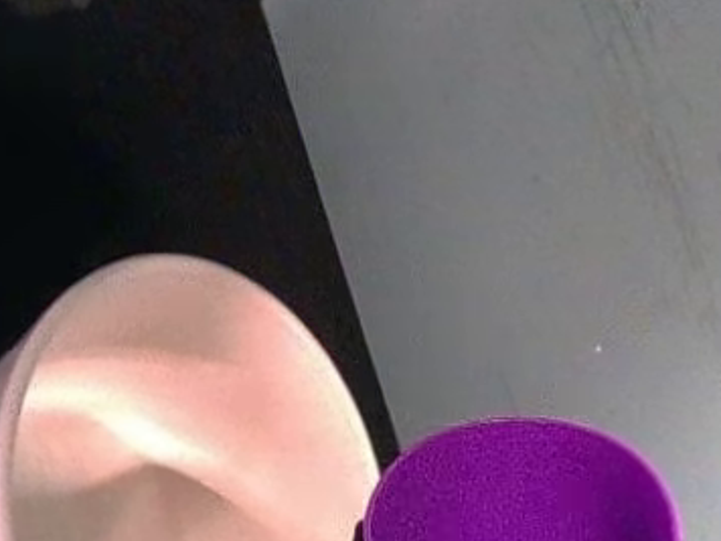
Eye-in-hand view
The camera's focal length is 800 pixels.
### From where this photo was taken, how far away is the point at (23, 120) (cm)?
30.6

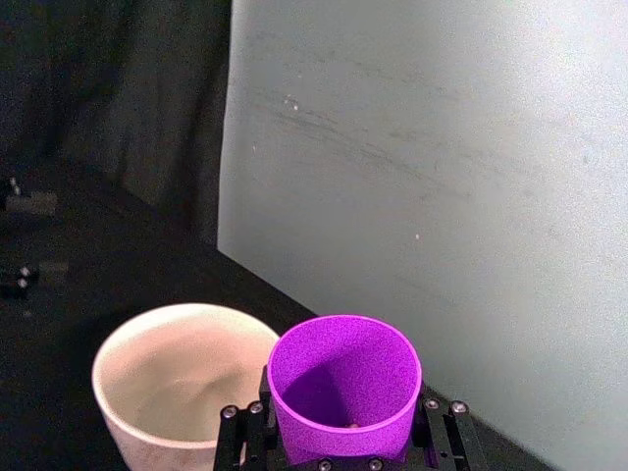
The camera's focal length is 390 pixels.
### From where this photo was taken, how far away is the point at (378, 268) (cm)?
75.9

